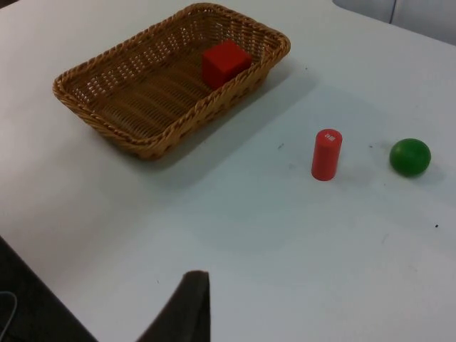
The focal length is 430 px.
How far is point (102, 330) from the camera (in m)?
0.41
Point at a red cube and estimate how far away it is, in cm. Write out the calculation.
Position in the image: (225, 62)
Edge pixels: (200, 77), (241, 49)
Size in the image = √((241 - 200)² + (77 - 49)²) = 50 px
Real size ≈ 7.1 cm
Depth = focal length · real size / size in the image = 430 · 7.1 / 50 = 61.1 cm
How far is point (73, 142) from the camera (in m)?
0.59
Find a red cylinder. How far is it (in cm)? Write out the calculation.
Position in the image: (325, 154)
Edge pixels: (321, 180), (331, 128)
Size in the image = √((331 - 321)² + (180 - 128)²) = 53 px
Real size ≈ 6.4 cm
Depth = focal length · real size / size in the image = 430 · 6.4 / 53 = 51.9 cm
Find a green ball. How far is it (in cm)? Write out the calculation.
Position in the image: (410, 157)
Edge pixels: (401, 175), (418, 140)
Size in the image = √((418 - 401)² + (175 - 140)²) = 39 px
Real size ≈ 4.4 cm
Depth = focal length · real size / size in the image = 430 · 4.4 / 39 = 48.5 cm
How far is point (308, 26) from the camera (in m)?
0.75
